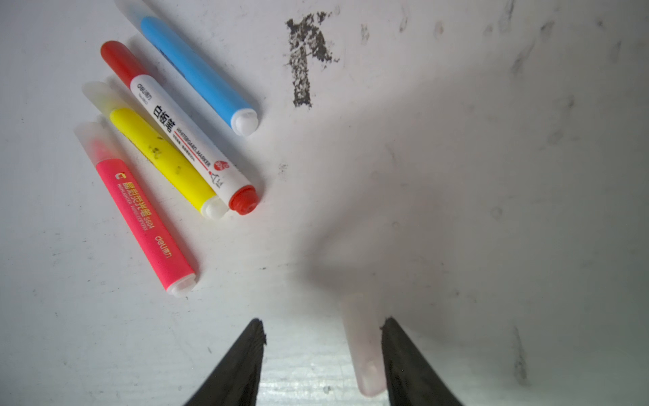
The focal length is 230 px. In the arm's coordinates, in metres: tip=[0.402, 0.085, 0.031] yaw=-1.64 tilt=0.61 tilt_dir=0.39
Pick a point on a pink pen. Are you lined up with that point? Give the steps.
Pink pen: pixel (176, 275)
Spot straight below the gripper: (332, 311)
Offset right in the image ≈ -0.085 m
Offset up in the image ≈ 0.013 m
Image right, in the arm's axes = (cos(yaw), sin(yaw)) = (cos(-1.64), sin(-1.64)) = (-0.069, -0.998)
Image up, in the arm's axes = (-sin(yaw), cos(yaw)) = (0.998, -0.069)
Move = offset right × image right + offset up × image up = -0.085 × (-0.069, -0.998) + 0.013 × (0.998, -0.069) = (0.019, 0.084) m
Target = tip + move = (0.402, 0.085) + (0.019, 0.084) = (0.421, 0.169) m
Length of the move = √(0.019² + 0.084²) = 0.086 m
Lined up (within 0.02 m)? 0.086 ≥ 0.02, so no
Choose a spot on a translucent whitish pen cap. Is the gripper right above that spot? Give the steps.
Translucent whitish pen cap: pixel (95, 137)
Spot straight below the gripper: (332, 311)
Offset right in the image ≈ -0.159 m
Offset up in the image ≈ 0.093 m
Image right, in the arm's axes = (cos(yaw), sin(yaw)) = (cos(-1.64), sin(-1.64)) = (-0.069, -0.998)
Image up, in the arm's axes = (-sin(yaw), cos(yaw)) = (0.998, -0.069)
Move = offset right × image right + offset up × image up = -0.159 × (-0.069, -0.998) + 0.093 × (0.998, -0.069) = (0.104, 0.152) m
Target = tip + move = (0.402, 0.085) + (0.104, 0.152) = (0.506, 0.237) m
Length of the move = √(0.104² + 0.152²) = 0.184 m
Lined up (within 0.02 m)? 0.184 ≥ 0.02, so no
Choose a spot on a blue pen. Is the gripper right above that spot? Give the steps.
Blue pen: pixel (237, 113)
Spot straight below the gripper: (332, 311)
Offset right in the image ≈ -0.043 m
Offset up in the image ≈ 0.092 m
Image right, in the arm's axes = (cos(yaw), sin(yaw)) = (cos(-1.64), sin(-1.64)) = (-0.069, -0.998)
Image up, in the arm's axes = (-sin(yaw), cos(yaw)) = (0.998, -0.069)
Move = offset right × image right + offset up × image up = -0.043 × (-0.069, -0.998) + 0.092 × (0.998, -0.069) = (0.095, 0.037) m
Target = tip + move = (0.402, 0.085) + (0.095, 0.037) = (0.497, 0.122) m
Length of the move = √(0.095² + 0.037²) = 0.102 m
Lined up (within 0.02 m)? 0.102 ≥ 0.02, so no
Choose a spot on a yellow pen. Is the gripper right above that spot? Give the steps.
Yellow pen: pixel (159, 150)
Spot straight below the gripper: (332, 311)
Offset right in the image ≈ -0.098 m
Offset up in the image ≈ 0.079 m
Image right, in the arm's axes = (cos(yaw), sin(yaw)) = (cos(-1.64), sin(-1.64)) = (-0.069, -0.998)
Image up, in the arm's axes = (-sin(yaw), cos(yaw)) = (0.998, -0.069)
Move = offset right × image right + offset up × image up = -0.098 × (-0.069, -0.998) + 0.079 × (0.998, -0.069) = (0.086, 0.092) m
Target = tip + move = (0.402, 0.085) + (0.086, 0.092) = (0.488, 0.177) m
Length of the move = √(0.086² + 0.092²) = 0.126 m
Lined up (within 0.02 m)? 0.126 ≥ 0.02, so no
